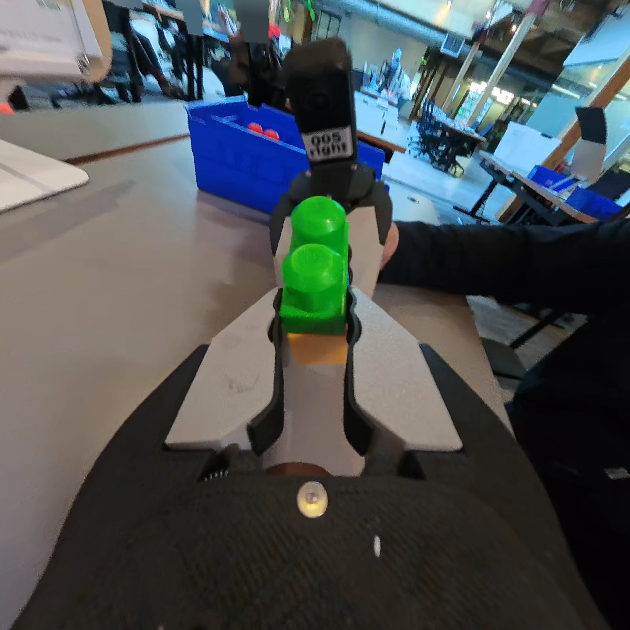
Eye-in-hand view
### Find the depth of pixel x=626, y=530. I need it in centimeters.
Roughly 23.6 cm

### how far past pixel x=195, y=388 is pixel x=603, y=366, depth-wise
I need it in centimeters.
Roughly 22.1 cm

### How far does the camera sit from pixel x=375, y=625? I need it in centimeters.
Roughly 3.7 cm

### Would you say pixel x=175, y=28 is behind pixel x=551, y=207, depth-wise, from the camera's view? (Y/N)
Y

### What is the distance between the camera and pixel x=238, y=402? I need it in centimeters.
Roughly 7.3 cm

### How much distance lies between pixel x=551, y=207 and pixel x=195, y=388, point to point? I need it in centimeters.
Roughly 277.9 cm

### If you measured straight from pixel x=603, y=366 to pixel x=238, y=402 with a ruler, what would you get? I need it in centimeters.
Roughly 41.5 cm

